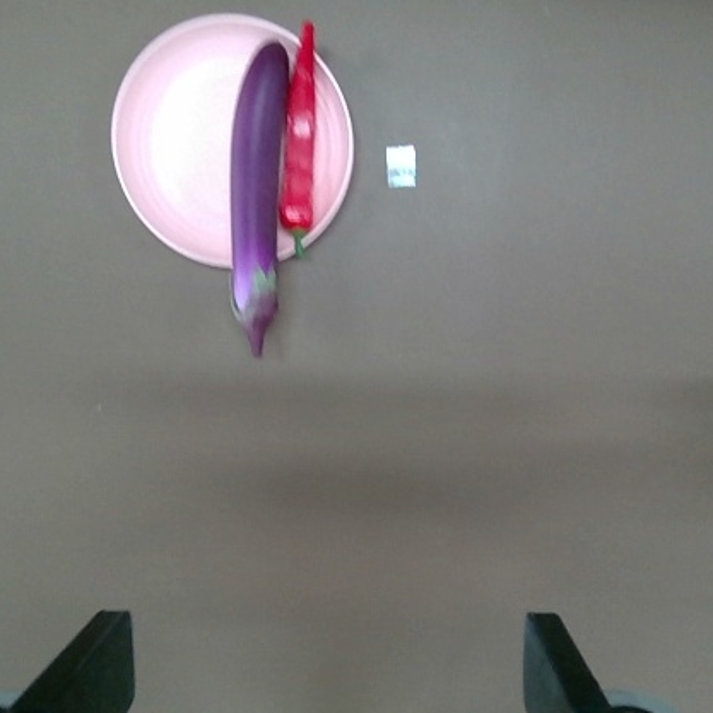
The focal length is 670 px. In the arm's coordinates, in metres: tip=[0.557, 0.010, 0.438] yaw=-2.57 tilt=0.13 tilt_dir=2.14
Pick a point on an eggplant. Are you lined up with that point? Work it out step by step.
Eggplant: pixel (262, 96)
Going straight down, the gripper lands at: (361, 339)
Gap right in the image ≈ -0.071 m
Gap up in the image ≈ 0.198 m
Image right, in the arm's axes = (cos(yaw), sin(yaw)) = (cos(-2.57), sin(-2.57)) = (-0.841, -0.541)
Image up, in the arm's axes = (-sin(yaw), cos(yaw)) = (0.541, -0.841)
Move = gap right × image right + gap up × image up = -0.071 × (-0.841, -0.541) + 0.198 × (0.541, -0.841) = (0.167, -0.128) m
New position = tip + move = (0.557, 0.010) + (0.167, -0.128) = (0.724, -0.118) m
Distance to move = √(0.167² + (-0.128)²) = 0.210 m
Lined up (within 0.02 m)? 0.210 ≥ 0.02, so no
